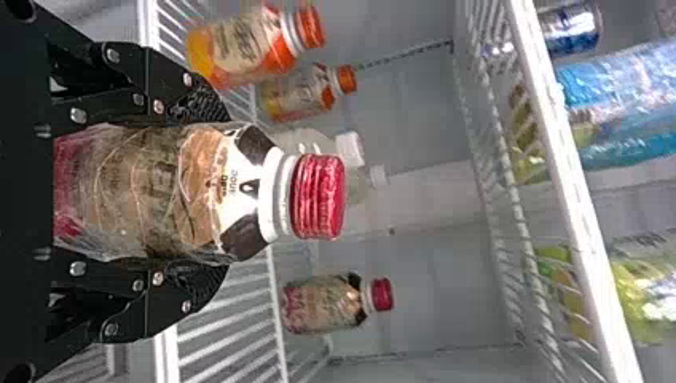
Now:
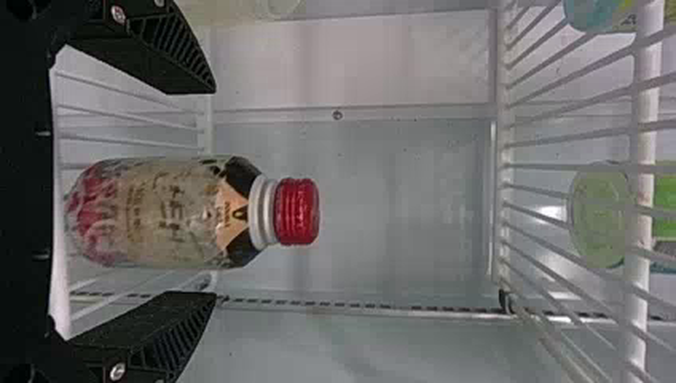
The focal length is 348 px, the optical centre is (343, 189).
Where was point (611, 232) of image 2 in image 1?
[530, 284]
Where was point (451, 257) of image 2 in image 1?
[481, 312]
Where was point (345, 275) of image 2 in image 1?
[414, 333]
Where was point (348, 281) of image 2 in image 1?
[416, 337]
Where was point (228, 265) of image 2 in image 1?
[354, 324]
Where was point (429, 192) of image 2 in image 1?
[457, 271]
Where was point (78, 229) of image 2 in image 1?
[285, 315]
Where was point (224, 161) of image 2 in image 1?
[345, 275]
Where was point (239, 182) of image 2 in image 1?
[355, 284]
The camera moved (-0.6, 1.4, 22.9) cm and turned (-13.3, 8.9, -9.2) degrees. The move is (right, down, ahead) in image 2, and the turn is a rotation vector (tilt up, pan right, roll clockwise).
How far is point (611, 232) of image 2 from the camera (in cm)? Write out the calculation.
Match in image 1: (530, 284)
Lens distortion: small
Without the rotation = (530, 284) rotated by (13.3, -8.9, 9.2) degrees = (450, 219)
Shift in x = 450 − 611 = -161 px
Pixels from centre = 450 − 343 = 107 px
Depth = (focal length × move right − pixels from centre × move ahead) ÷ shift = (348 × (-0.6) − 107 × 22.9) ÷ (-161) = (-208.8 − 2450.3) ÷ (-161) = -2659.1 ÷ (-161) = 16.5 cm
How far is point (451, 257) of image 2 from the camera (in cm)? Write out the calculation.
Match in image 1: (481, 312)
Lens distortion: small
Without the rotation = (481, 312) rotated by (13.3, -8.9, 9.2) degrees = (403, 238)
Shift in x = 403 − 451 = -48 px
Pixels from centre = 403 − 343 = 60 px
Depth = (focal length × move right − pixels from centre × move ahead) ÷ shift = (348 × (-0.6) − 60 × 22.9) ÷ (-48) = (-208.8 − 1374) ÷ (-48) = -1582.8 ÷ (-48) = 33.0 cm
